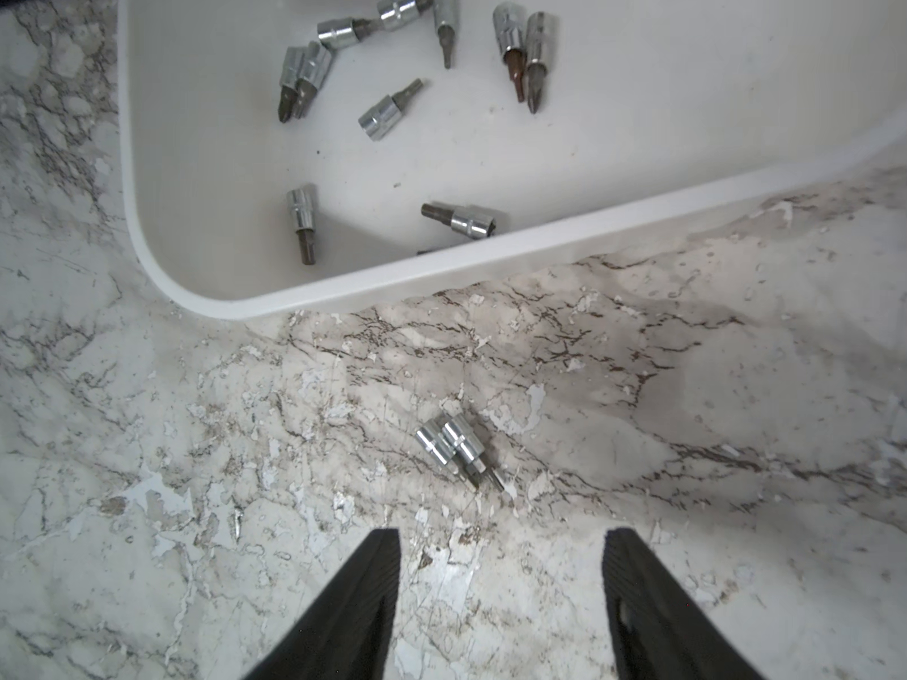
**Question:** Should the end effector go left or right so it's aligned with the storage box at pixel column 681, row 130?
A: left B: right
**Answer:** B

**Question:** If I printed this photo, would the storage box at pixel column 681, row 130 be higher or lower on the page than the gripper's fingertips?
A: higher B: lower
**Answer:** A

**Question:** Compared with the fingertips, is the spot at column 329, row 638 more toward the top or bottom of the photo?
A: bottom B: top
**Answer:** A

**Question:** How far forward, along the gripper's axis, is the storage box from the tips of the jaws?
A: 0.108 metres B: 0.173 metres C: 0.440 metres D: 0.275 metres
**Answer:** A

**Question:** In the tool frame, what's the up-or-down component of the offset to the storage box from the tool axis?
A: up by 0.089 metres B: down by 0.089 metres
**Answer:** A

